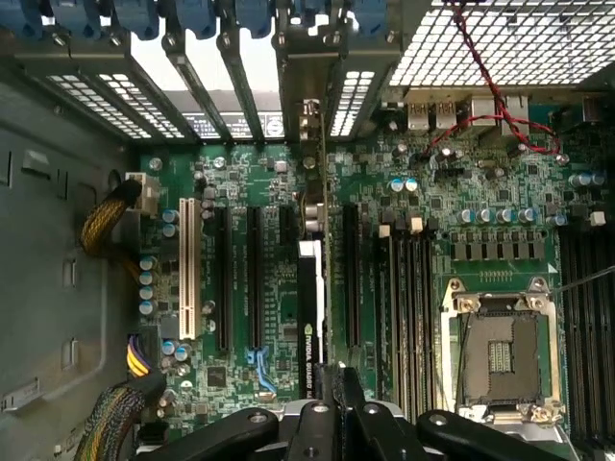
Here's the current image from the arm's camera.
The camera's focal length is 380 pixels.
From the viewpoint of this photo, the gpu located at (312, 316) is 181 mm away.
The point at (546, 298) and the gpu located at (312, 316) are 165 mm apart.
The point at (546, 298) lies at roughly 243 mm from the camera.
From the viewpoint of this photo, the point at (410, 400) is 238 mm away.
